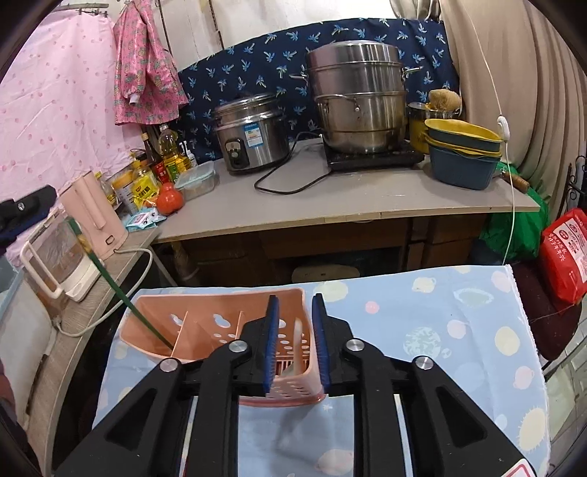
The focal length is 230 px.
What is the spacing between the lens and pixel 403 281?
0.319 meters

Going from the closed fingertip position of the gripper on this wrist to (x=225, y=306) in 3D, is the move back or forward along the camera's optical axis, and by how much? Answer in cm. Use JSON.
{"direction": "forward", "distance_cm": 6.4}

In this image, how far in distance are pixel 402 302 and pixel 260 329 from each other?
0.267m

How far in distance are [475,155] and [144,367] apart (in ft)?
2.540

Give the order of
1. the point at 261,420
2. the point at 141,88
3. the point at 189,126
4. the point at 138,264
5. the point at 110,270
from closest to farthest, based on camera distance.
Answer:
the point at 261,420, the point at 110,270, the point at 138,264, the point at 141,88, the point at 189,126

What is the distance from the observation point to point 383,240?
0.608m

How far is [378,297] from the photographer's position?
0.310m

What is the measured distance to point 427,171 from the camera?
1.751 feet

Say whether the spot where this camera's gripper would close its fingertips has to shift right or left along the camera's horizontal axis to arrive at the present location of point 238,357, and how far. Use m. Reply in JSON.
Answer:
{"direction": "left", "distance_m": 0.021}

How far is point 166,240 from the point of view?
546mm

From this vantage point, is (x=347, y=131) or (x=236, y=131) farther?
(x=236, y=131)

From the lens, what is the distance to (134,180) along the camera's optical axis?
658 mm

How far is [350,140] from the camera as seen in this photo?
55.4 centimetres

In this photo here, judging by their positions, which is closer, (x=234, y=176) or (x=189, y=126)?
(x=234, y=176)

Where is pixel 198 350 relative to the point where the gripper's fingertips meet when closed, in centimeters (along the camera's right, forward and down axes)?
(-10.2, 7.6, 7.2)

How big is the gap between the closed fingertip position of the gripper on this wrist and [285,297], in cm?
4.9

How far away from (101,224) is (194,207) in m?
0.293

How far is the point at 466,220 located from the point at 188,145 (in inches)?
48.64

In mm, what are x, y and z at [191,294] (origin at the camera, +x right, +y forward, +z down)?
(-96, 193, 45)

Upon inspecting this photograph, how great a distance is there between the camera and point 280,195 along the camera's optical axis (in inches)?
22.16

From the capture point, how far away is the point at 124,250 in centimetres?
47.6

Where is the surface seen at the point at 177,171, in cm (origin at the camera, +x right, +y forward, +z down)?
(-46.7, 77.7, -29.9)

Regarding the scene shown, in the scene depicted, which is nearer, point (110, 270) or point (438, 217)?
point (110, 270)

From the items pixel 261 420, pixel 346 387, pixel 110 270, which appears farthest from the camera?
pixel 110 270

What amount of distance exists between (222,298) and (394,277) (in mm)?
261

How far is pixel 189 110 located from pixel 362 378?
1162 mm

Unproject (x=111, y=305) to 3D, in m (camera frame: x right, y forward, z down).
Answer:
(-0.428, 0.389, 0.136)
